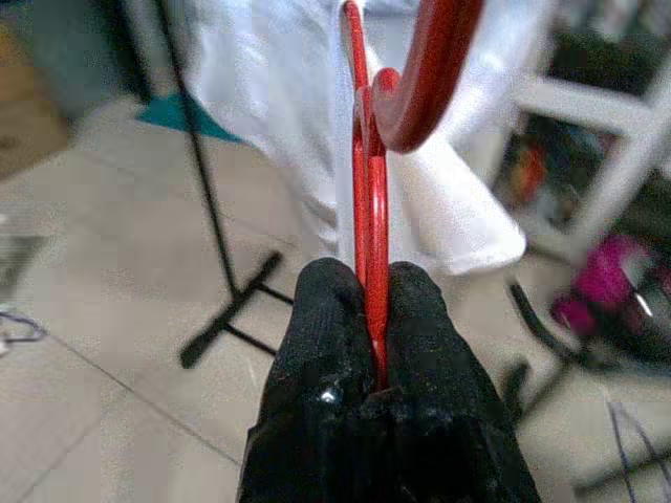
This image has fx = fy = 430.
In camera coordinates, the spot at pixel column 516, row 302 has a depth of 106.3 centimeters.
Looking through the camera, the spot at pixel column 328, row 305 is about 7.4 centimeters away.
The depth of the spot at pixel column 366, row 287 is 8.0 centimeters.
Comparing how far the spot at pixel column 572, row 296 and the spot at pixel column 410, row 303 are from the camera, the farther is the spot at pixel column 572, row 296.
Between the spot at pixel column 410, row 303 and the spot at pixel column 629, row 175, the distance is 106.4 centimeters.
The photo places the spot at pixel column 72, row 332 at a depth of 104.5 centimeters.
